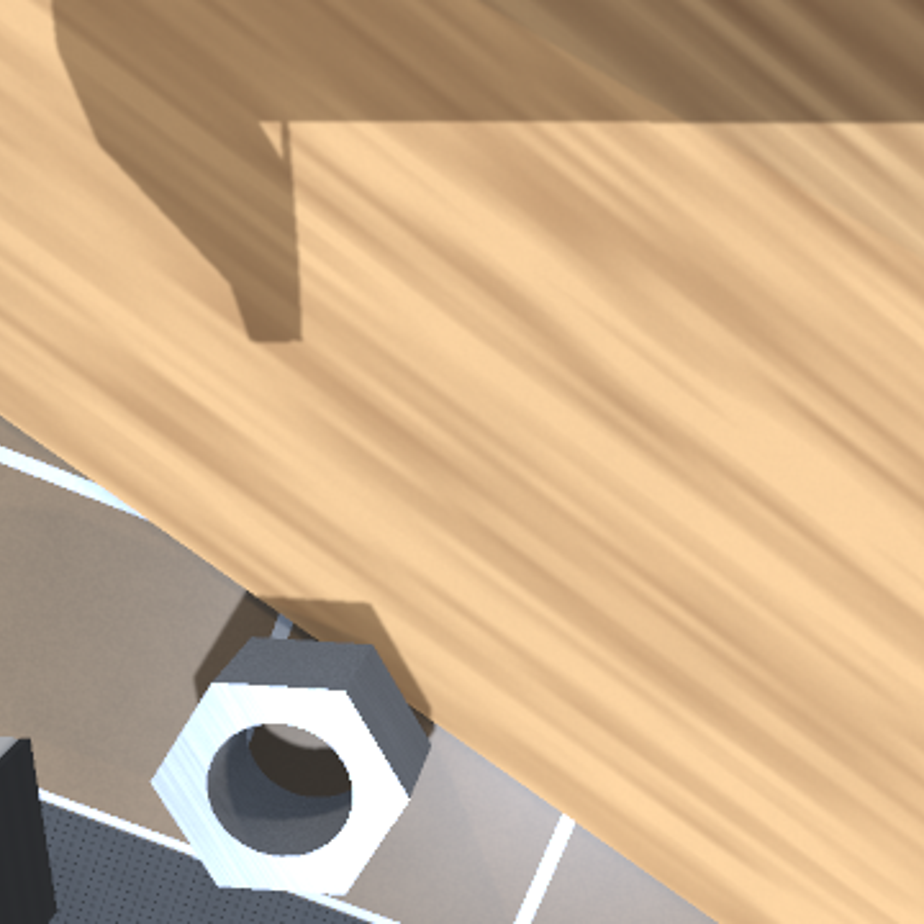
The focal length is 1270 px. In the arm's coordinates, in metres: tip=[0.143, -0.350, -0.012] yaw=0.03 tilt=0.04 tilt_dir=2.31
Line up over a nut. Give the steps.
Nut: pixel (270, 817)
Where the gripper would land: (598, 528)
Error right in the picture ≈ -0.050 m
Error up in the picture ≈ -0.043 m
Picture right, in the arm's axes = (cos(yaw), sin(yaw)) = (cos(0.03), sin(0.03)) = (1.000, 0.030)
Picture up, in the arm's axes = (-sin(yaw), cos(yaw)) = (-0.030, 1.000)
Move = error right × picture right + error up × picture up = -0.050 × (1.000, 0.030) + (-0.043) × (-0.030, 1.000) = (-0.049, -0.044) m
New position = tip + move = (0.143, -0.350) + (-0.049, -0.044) = (0.094, -0.394) m
Length of the move = √((-0.049)² + (-0.044)²) = 0.066 m
Lined up before the move (within 0.02 m)? 0.066 ≥ 0.02, so no
